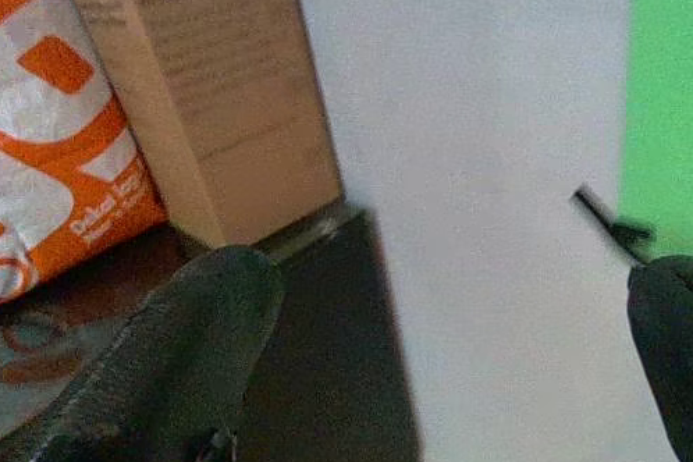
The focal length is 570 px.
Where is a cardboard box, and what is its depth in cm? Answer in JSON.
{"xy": [202, 56], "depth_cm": 51.9}
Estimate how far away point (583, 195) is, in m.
0.46
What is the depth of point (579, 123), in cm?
43.3
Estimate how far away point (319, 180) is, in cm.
65.3
